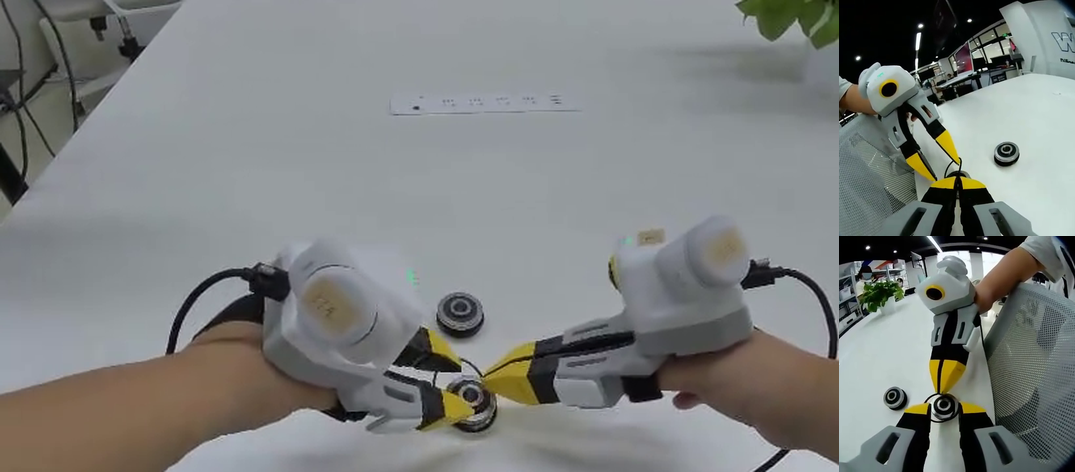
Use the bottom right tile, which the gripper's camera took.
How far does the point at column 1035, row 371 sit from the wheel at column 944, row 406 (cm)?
About 14.9 centimeters
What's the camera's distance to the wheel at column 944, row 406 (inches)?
About 5.4 inches
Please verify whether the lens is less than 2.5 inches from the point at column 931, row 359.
No
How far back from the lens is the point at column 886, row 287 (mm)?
About 491 millimeters
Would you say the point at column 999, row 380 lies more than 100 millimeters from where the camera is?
Yes
